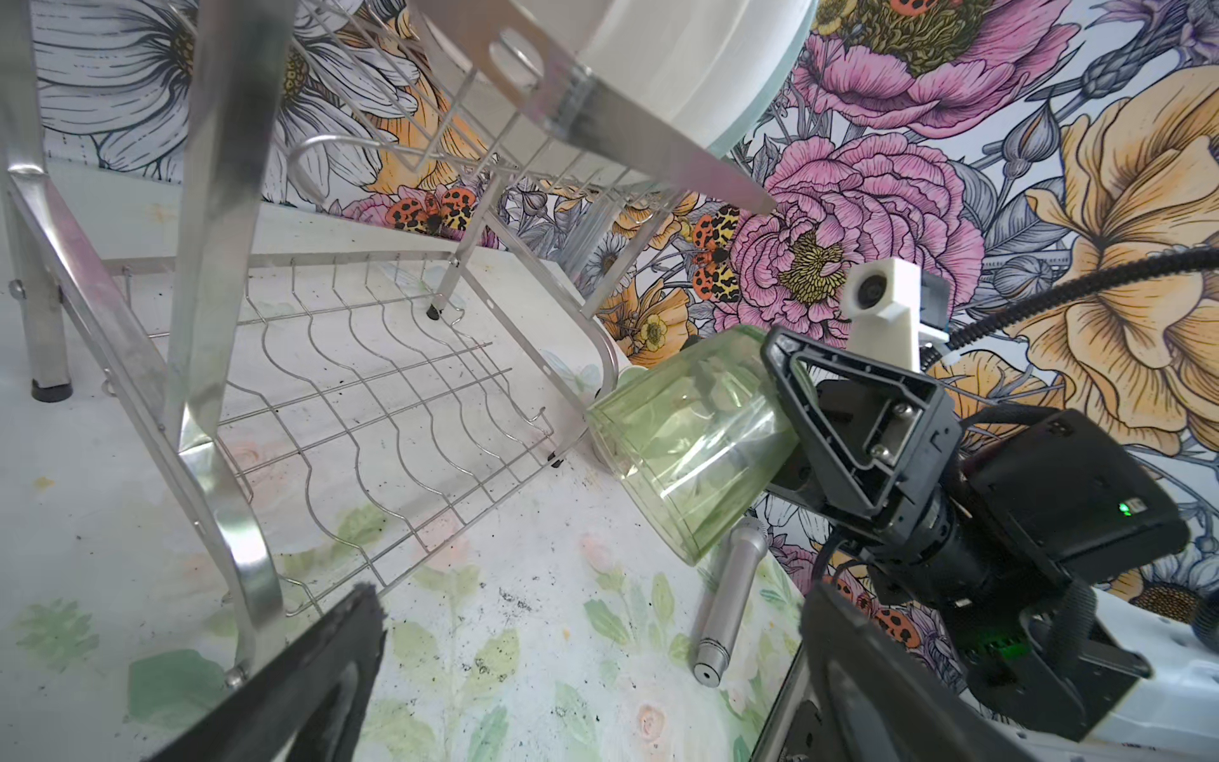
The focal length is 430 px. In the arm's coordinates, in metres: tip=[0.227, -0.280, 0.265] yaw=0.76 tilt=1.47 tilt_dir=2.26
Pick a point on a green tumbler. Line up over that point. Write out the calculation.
Green tumbler: pixel (686, 435)
Going straight down, the gripper lands: below the picture
Gap right in the picture ≈ 0.050 m
Gap up in the picture ≈ 0.083 m
Picture right, in the arm's axes = (cos(yaw), sin(yaw)) = (cos(0.76), sin(0.76)) = (0.725, 0.689)
Picture up, in the arm's axes = (-sin(yaw), cos(yaw)) = (-0.689, 0.725)
Move = gap right * picture right + gap up * picture up = 0.050 * (0.725, 0.689) + 0.083 * (-0.689, 0.725) = (-0.021, 0.095) m
Target = tip + move = (0.227, -0.280) + (-0.021, 0.095) = (0.206, -0.185) m
Distance to move = sqrt((-0.021)^2 + 0.095^2) = 0.097 m
Lined up before the move (within 0.02 m)? 0.097 >= 0.02, so no
